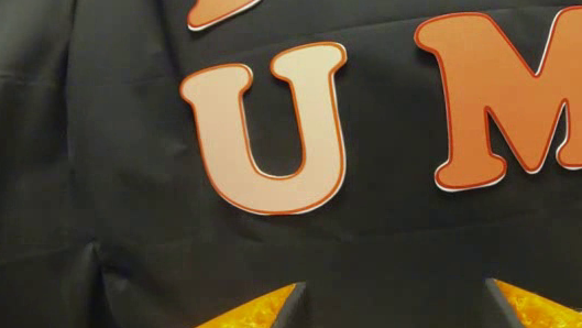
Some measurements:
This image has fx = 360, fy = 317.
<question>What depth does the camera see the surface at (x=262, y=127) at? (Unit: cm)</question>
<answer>I'd estimate 64.4 centimetres.</answer>
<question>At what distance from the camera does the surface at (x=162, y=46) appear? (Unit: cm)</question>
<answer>Maybe 74.0 centimetres.</answer>
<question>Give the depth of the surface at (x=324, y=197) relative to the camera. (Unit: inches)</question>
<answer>I'd estimate 24.1 inches.</answer>
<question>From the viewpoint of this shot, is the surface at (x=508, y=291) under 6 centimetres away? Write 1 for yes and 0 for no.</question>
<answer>0</answer>
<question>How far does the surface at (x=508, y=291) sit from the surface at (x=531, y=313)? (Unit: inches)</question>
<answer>Just about 0.8 inches.</answer>
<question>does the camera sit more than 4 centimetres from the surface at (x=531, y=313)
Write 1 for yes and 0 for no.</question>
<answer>1</answer>
